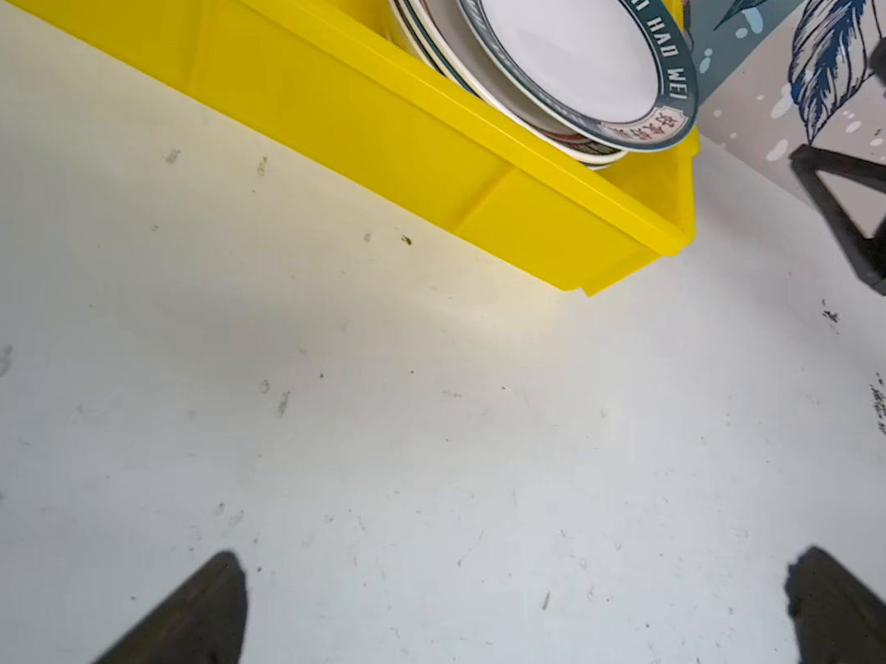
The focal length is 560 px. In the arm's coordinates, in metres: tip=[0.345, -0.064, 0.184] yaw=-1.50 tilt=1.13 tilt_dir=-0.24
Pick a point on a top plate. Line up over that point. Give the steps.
Top plate: at (563, 25)
Spot straight below the gripper: (267, 618)
Gap right in the image ≈ 0.095 m
Gap up in the image ≈ 0.309 m
Image right, in the arm's axes = (cos(yaw), sin(yaw)) = (cos(-1.50), sin(-1.50)) = (0.071, -0.997)
Image up, in the arm's axes = (-sin(yaw), cos(yaw)) = (0.997, 0.071)
Move = gap right × image right + gap up × image up = 0.095 × (0.071, -0.997) + 0.309 × (0.997, 0.071) = (0.315, -0.073) m
New position = tip + move = (0.345, -0.064) + (0.315, -0.073) = (0.660, -0.137) m
Distance to move = √(0.315² + (-0.073)²) = 0.323 m
Lined up before moving (within 0.02 m)? 0.323 ≥ 0.02, so no
